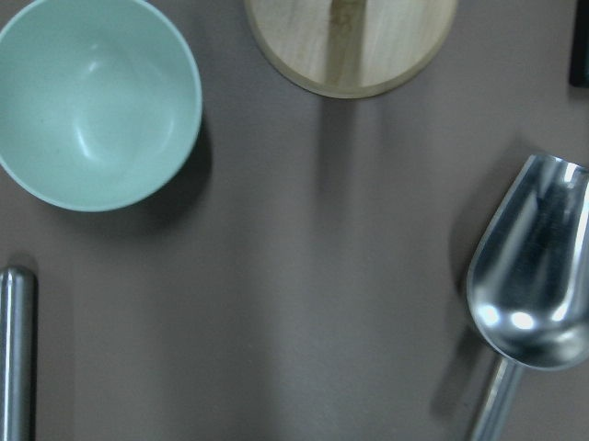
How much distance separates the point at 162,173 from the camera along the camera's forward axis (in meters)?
0.285

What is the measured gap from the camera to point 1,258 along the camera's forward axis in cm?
31.9

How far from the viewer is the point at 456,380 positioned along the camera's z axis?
319mm

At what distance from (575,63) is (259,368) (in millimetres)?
321

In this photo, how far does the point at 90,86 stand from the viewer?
306 mm

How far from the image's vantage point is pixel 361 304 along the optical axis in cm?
31.7

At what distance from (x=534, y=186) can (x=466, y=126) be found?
0.063 m

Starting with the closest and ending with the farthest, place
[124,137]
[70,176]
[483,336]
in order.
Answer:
[483,336] < [70,176] < [124,137]

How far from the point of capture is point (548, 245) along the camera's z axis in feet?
0.941

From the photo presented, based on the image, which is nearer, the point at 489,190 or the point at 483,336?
the point at 483,336

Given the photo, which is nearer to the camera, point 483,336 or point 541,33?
point 483,336

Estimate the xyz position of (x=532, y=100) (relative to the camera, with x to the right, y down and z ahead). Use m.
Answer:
(0.171, -0.086, 0.308)

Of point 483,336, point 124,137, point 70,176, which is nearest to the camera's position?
point 483,336

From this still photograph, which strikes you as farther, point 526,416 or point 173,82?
point 526,416

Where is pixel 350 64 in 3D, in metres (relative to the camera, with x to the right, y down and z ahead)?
(0.038, -0.109, 0.300)

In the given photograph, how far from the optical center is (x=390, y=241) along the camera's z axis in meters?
0.314

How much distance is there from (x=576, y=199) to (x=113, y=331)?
0.347 meters

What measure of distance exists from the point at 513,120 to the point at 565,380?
0.199 m

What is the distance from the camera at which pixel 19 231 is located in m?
0.318

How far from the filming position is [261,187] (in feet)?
1.029

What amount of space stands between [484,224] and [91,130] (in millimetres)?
294

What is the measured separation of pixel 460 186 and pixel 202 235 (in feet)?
0.633

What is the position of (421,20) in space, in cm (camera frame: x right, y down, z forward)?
(8.8, -13.9, 29.7)
